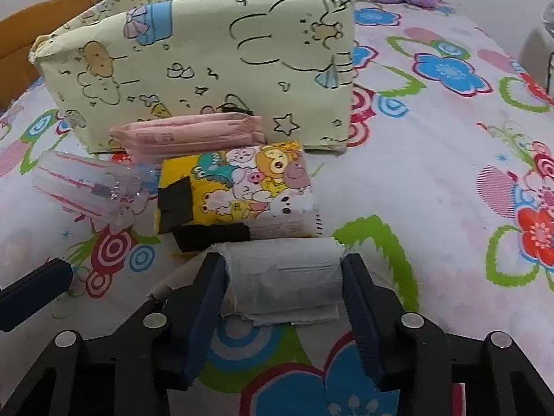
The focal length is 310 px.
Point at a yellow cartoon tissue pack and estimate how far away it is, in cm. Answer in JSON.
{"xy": [248, 192], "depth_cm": 13.6}
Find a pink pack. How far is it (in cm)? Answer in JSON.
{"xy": [154, 140], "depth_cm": 16.3}
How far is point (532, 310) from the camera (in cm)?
10.3
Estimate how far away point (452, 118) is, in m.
0.199
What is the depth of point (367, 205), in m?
0.156
